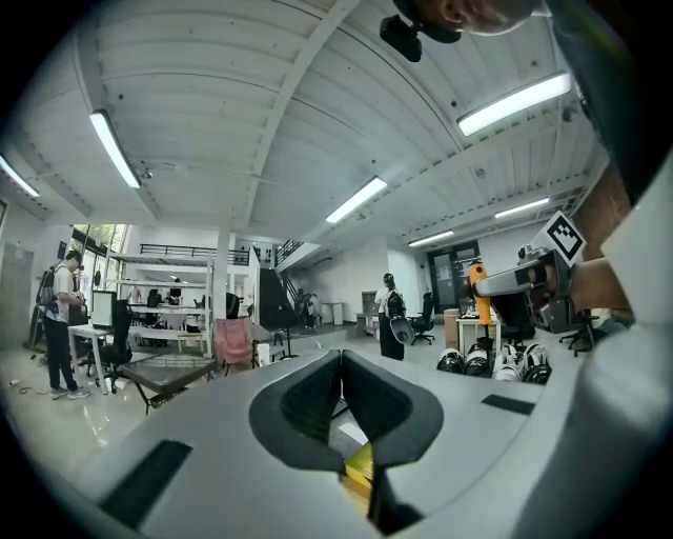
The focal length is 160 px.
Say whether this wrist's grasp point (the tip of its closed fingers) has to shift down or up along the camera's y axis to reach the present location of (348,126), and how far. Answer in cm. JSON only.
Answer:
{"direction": "up", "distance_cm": 163.4}

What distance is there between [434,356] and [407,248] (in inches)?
132.41

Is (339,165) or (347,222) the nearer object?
(339,165)

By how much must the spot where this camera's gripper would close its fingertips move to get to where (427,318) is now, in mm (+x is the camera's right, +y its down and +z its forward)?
(1988, 1010, 3215)

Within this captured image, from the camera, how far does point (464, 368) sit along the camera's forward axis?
1.334 meters

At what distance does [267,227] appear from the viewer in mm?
3449

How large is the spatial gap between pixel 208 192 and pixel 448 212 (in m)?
4.865

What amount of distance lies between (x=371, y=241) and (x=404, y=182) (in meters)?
2.408

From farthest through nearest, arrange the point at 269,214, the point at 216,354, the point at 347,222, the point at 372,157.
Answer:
the point at 347,222 → the point at 269,214 → the point at 216,354 → the point at 372,157

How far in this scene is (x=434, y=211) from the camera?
3.179m

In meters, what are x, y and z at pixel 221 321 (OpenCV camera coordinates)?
(-2.136, 0.892, 2.420)

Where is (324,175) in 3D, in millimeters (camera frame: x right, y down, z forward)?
(-233, -1429, 2140)

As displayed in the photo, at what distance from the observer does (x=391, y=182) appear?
7.666 feet

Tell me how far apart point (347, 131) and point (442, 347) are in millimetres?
4126

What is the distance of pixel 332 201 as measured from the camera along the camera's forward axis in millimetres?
2759

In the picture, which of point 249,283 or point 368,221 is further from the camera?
point 249,283

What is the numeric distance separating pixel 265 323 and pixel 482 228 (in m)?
7.444

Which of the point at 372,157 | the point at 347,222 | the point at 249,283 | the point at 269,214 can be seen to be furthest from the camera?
the point at 249,283

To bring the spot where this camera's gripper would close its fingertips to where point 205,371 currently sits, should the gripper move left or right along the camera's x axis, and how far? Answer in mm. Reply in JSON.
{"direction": "left", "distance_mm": 1128}

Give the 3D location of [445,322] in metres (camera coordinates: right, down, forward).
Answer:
(1.538, 0.742, 2.040)

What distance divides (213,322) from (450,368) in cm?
370.9

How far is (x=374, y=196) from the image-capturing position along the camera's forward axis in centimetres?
270.9

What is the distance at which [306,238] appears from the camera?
4.014 metres

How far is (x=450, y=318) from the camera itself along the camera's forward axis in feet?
6.519

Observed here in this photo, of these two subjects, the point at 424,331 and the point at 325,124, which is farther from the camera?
the point at 424,331

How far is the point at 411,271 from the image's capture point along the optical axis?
491.1 centimetres

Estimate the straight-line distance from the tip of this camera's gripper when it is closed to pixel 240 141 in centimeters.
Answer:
232.9
